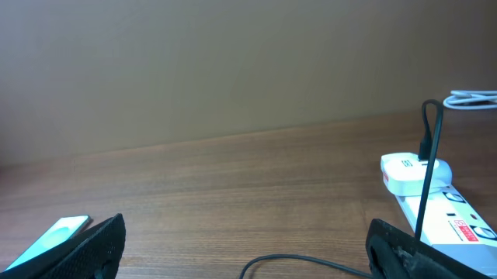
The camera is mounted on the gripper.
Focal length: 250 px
Side offset from my fingertips to the white plug located at column 402, row 169 in mm? A rough figure will do.

191 millimetres right

Give me the depth of the white plug located at column 402, row 169. Measure in mm. A rough figure will do.

306 millimetres

